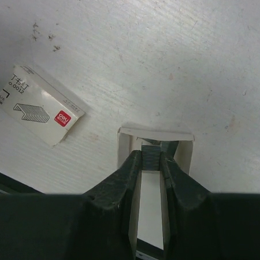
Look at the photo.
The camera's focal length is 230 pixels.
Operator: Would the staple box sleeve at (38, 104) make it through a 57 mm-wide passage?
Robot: yep
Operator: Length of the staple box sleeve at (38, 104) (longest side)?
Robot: around 48 mm
